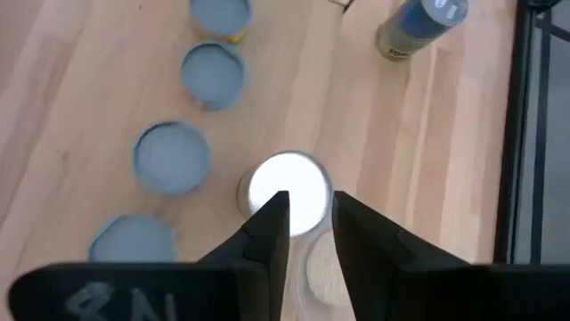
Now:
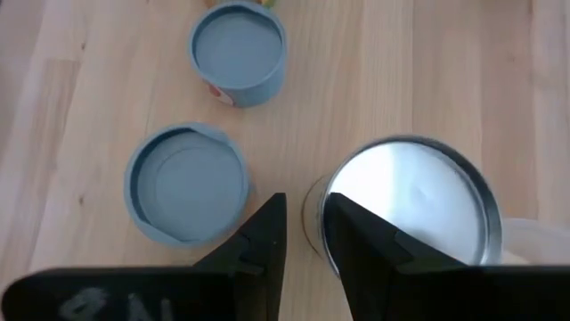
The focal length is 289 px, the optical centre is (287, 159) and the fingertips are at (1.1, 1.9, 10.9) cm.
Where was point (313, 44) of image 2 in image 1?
[262, 76]
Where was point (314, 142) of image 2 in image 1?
[253, 142]
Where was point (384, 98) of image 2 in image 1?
[301, 123]
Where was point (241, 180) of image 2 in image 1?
[206, 160]
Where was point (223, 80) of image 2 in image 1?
[200, 92]
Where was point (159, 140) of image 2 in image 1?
[157, 126]
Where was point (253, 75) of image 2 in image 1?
[220, 93]
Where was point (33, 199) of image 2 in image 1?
[21, 149]
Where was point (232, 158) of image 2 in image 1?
[201, 146]
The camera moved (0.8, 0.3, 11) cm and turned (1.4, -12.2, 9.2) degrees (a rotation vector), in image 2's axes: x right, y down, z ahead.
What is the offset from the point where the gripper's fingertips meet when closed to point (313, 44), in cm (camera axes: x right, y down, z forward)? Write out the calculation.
Match in image 1: (262, 76)
Lens distortion: small
With the camera's turn undone = (262, 76) rotated by (-1.4, 12.2, -9.2) degrees = (311, 84)
Shift in y = 84 - 44 = 40 px
Pixels from centre = 84 - 159 = -75 px
Depth = (focal length * move down - pixels from centre * move ahead) / shift = (289 * 0.3 - (-75) * 11) / 40 = (86.7 - (-825)) / 40 = 911.7 / 40 = 22.8 cm
Right of the camera = (x - centre x) * depth / focal length = (313 - 287) * 22.8 / 289 = 2.1 cm
Down from the camera = (y - centre y) * depth / focal length = (44 - 159) * 22.8 / 289 = -9.1 cm
Offset = (right, down, depth) - fingertips = (2.1, -9.1, 22.8) - (1.1, 1.9, 10.9) = (1.0, -11.0, 11.9) cm
If I closed now, would that point be between the fingertips? no
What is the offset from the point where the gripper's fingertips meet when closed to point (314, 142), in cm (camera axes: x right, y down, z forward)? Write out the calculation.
Match in image 1: (253, 142)
Lens distortion: small
With the camera's turn undone = (253, 142) rotated by (-1.4, 12.2, -9.2) degrees = (313, 150)
Shift in y = 150 - 142 = 8 px, too small to triangulate
Depth: about 21.1 cm
Right of the camera = (x - centre x) * depth / focal length = (314 - 287) * 21.1 / 289 = 2.0 cm
Down from the camera = (y - centre y) * depth / focal length = (142 - 159) * 21.1 / 289 = -1.2 cm
Offset = (right, down, depth) - fingertips = (2.0, -1.2, 21.1) - (1.1, 1.9, 10.9) = (0.9, -3.1, 10.2) cm
If I closed now, would that point be between the fingertips? no
